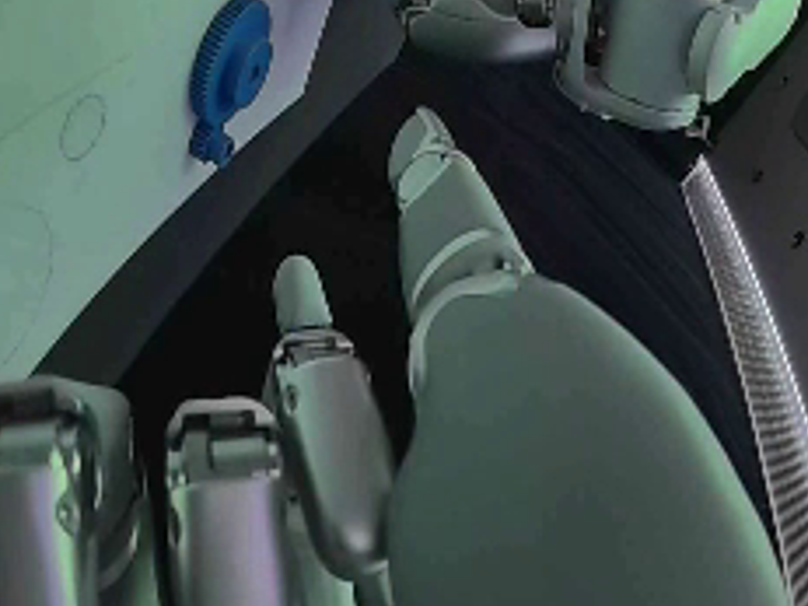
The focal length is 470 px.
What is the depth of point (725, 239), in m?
2.00
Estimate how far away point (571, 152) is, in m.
1.63
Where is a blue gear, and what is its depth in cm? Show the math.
Position in the image: (236, 54)
Edges: (189, 153), (261, 2)
Size in the image = sqrt((261 - 189)**2 + (153 - 2)**2) = 167 px
Real size ~ 7.8 cm
Depth = focal length * real size / size in the image = 470 * 7.8 / 167 = 22.0 cm
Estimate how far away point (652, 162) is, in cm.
219.6
